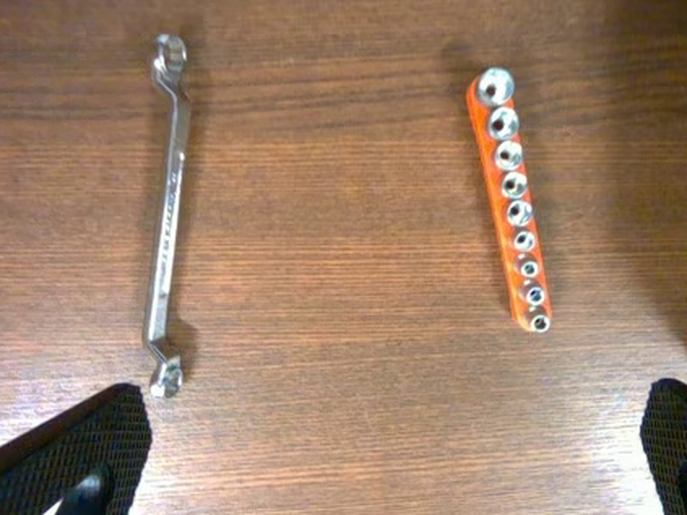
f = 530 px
[request] distance from fingertips to the wrench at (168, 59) in cm? A rough figure will do.
[reply] 20
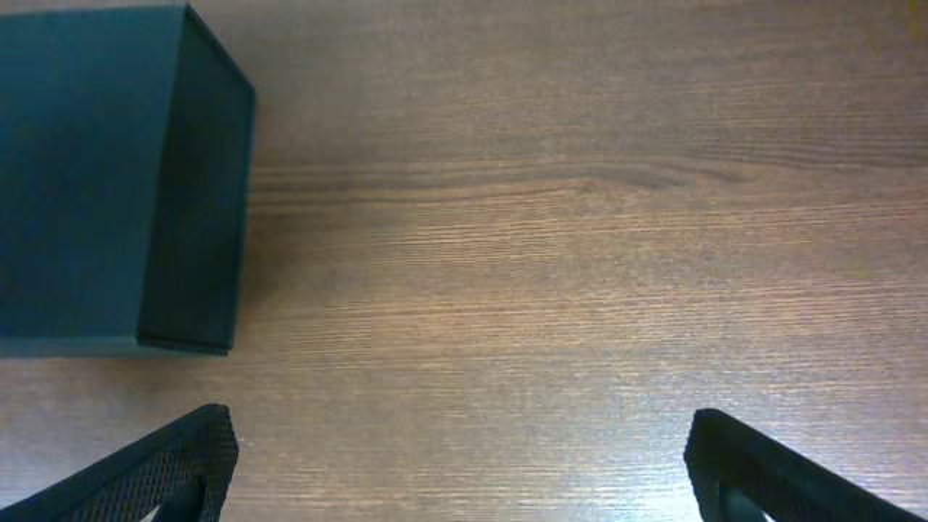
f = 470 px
[request] distance from fingertips to the box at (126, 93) in cm? A rough figure will do.
[reply] 25
